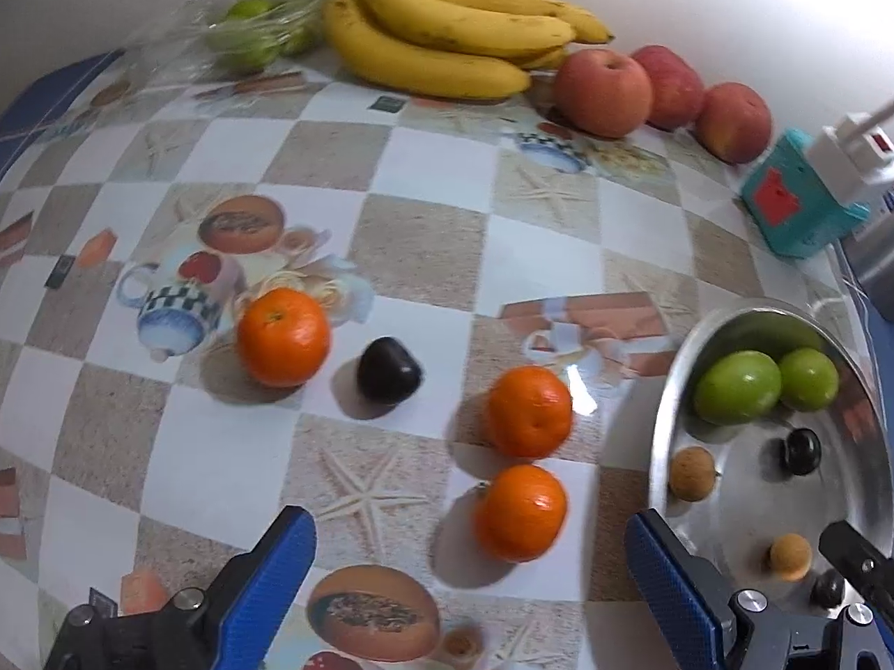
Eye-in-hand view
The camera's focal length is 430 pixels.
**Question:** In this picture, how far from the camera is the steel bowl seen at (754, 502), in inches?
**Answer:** approximately 7 inches

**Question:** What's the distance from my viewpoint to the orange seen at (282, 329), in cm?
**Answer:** approximately 15 centimeters

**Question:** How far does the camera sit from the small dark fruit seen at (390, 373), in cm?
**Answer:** approximately 16 centimeters

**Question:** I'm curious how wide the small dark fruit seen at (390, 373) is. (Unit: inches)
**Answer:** approximately 1 inch

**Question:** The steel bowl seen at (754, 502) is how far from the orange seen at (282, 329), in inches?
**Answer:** approximately 10 inches

